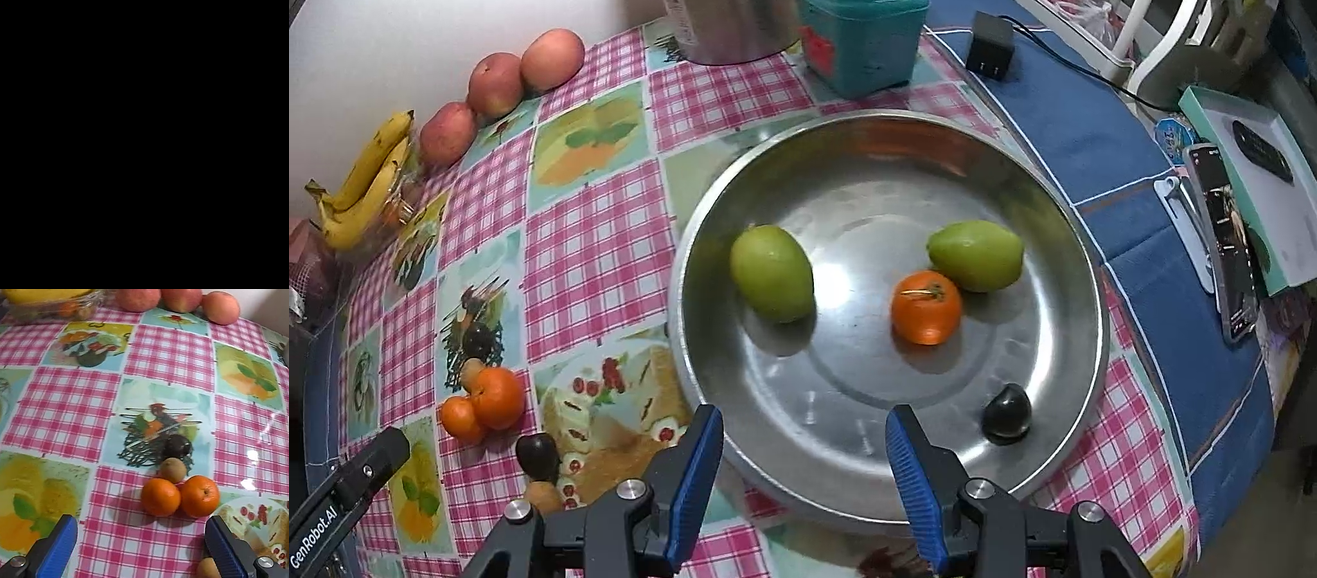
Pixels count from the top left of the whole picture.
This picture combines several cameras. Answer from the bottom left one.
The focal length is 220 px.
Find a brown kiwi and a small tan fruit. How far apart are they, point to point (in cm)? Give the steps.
Brown kiwi: pixel (172, 471), depth: about 20.6 cm
Small tan fruit: pixel (209, 571), depth: about 17.3 cm
Gap in the image plane: about 9.5 cm
Depth gap = 20.6 - 17.3 = 3.3 cm
Total distance = sqrt(gap in the image plane^2 + depth gap^2) = sqrt(9.5^2 + 3.3^2) = 10.1 cm
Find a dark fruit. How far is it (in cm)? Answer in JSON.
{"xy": [177, 446], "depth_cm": 21.9}
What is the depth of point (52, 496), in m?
0.209
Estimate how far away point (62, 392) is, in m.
0.256
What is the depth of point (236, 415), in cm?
26.2
